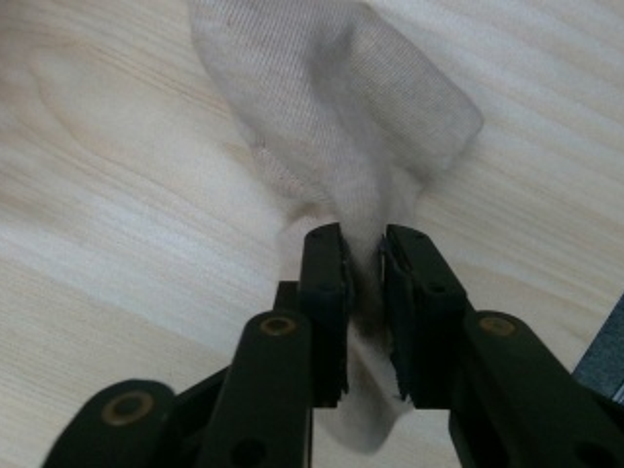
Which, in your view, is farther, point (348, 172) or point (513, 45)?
point (513, 45)

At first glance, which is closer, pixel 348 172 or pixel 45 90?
pixel 348 172

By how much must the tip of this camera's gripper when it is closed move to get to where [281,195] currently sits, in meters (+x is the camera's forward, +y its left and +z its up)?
(0.027, 0.023, 0.019)

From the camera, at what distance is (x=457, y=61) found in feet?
0.432

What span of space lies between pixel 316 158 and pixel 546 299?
0.102m

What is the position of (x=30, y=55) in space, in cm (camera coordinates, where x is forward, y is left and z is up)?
(14.0, 9.1, 5.8)

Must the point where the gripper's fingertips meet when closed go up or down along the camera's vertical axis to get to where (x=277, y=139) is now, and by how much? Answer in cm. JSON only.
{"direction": "up", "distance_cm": 2.9}

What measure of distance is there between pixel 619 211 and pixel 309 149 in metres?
0.111

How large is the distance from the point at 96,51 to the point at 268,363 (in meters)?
0.126

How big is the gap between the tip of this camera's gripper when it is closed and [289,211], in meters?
0.039

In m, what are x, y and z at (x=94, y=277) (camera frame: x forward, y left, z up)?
(0.154, 0.078, -0.016)

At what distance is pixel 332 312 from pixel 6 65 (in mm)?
140

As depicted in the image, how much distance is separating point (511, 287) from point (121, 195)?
0.138 meters

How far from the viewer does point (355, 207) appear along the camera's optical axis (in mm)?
99

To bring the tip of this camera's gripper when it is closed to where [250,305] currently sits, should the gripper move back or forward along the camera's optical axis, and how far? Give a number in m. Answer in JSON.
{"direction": "forward", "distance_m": 0.040}

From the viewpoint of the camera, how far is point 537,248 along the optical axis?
0.464ft

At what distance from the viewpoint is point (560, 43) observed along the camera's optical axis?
5.06 inches

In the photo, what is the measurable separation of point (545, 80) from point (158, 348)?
0.161 metres

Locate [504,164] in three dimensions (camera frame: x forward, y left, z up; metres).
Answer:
(0.137, -0.063, 0.023)

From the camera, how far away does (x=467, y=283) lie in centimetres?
14.5

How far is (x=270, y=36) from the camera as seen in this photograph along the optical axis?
9.3 centimetres

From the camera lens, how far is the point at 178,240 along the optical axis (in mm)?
149

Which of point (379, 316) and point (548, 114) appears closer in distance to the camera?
point (379, 316)

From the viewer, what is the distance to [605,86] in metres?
0.130

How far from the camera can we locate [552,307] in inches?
5.71
